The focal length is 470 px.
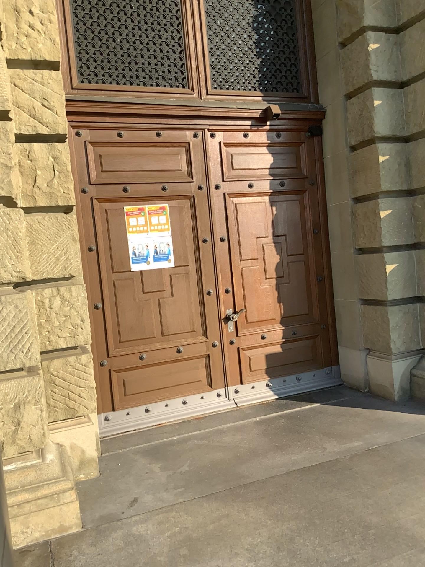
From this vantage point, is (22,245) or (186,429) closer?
(22,245)

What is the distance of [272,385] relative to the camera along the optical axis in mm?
4910

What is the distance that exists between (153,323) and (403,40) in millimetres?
3518

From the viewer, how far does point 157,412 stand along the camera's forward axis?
445cm

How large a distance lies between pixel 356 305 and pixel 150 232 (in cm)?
221

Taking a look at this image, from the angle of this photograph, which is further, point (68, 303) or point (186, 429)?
point (186, 429)

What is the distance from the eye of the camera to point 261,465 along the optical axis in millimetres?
3373

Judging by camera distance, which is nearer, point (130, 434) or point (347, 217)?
point (130, 434)

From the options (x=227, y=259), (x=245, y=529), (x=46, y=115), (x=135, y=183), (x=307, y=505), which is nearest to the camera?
(x=245, y=529)

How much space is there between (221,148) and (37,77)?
75.6 inches

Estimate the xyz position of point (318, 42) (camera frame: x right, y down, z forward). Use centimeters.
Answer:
(113, -247, 495)

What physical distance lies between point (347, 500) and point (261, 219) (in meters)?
2.77

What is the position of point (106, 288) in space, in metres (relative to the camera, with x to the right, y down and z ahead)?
(-0.97, 0.10, 4.32)

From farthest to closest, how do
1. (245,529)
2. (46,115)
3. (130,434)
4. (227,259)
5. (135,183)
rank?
1. (227,259)
2. (135,183)
3. (130,434)
4. (46,115)
5. (245,529)

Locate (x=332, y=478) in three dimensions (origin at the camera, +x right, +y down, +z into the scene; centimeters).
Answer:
(79, 133, 310)

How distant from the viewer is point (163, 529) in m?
2.69

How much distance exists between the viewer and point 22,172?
9.72ft

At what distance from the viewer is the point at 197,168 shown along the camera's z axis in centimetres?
457

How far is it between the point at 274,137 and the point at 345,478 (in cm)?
327

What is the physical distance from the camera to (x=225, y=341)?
187 inches

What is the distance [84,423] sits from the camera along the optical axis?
3.43 m

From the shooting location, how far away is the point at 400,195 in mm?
4426

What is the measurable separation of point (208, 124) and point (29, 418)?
3.12 m
